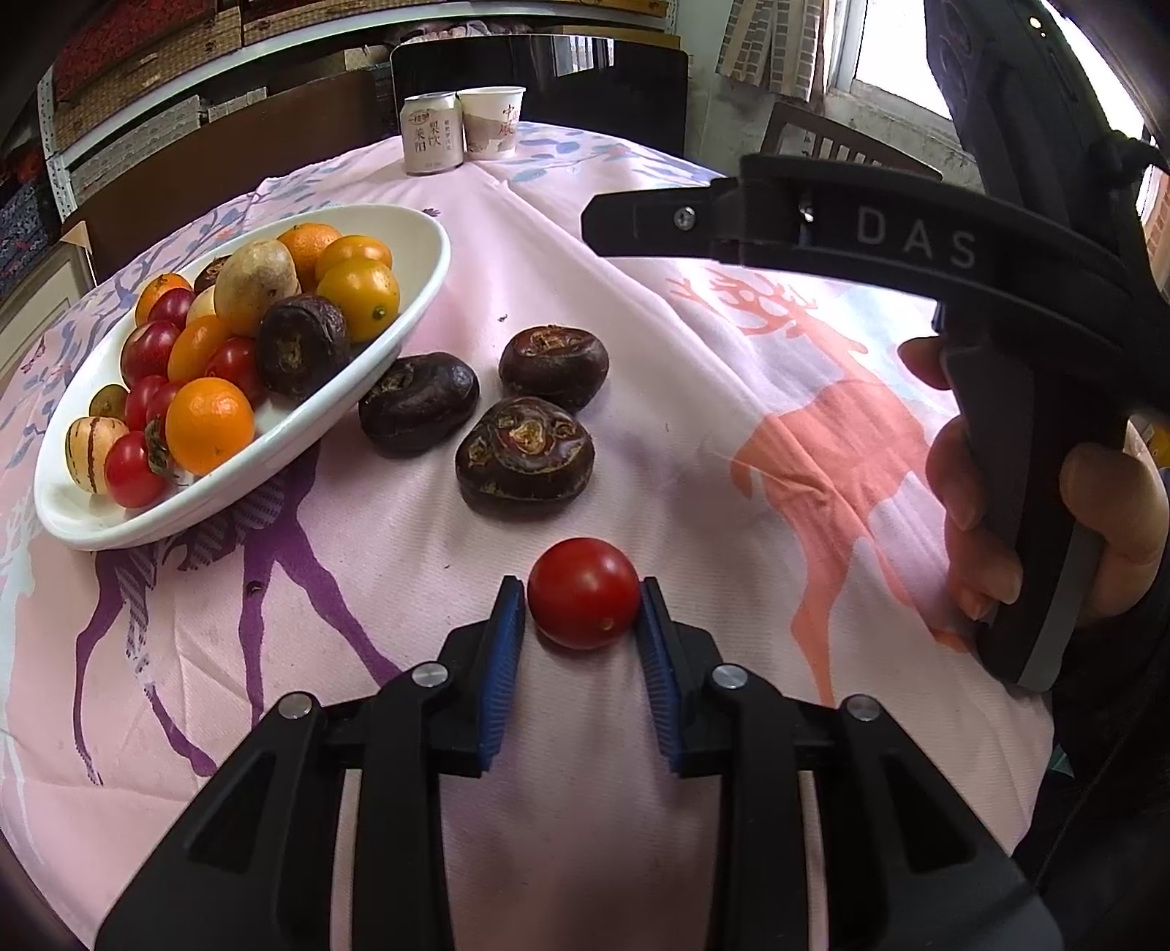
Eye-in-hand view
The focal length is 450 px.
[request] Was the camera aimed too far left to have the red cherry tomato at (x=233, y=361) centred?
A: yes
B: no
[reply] B
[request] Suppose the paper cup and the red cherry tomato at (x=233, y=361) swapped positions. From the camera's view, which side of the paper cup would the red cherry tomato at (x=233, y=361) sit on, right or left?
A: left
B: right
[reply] B
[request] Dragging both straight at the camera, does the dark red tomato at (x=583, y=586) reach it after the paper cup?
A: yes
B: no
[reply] B
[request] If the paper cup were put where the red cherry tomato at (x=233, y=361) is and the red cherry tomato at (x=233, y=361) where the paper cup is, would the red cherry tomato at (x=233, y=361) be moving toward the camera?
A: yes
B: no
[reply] B
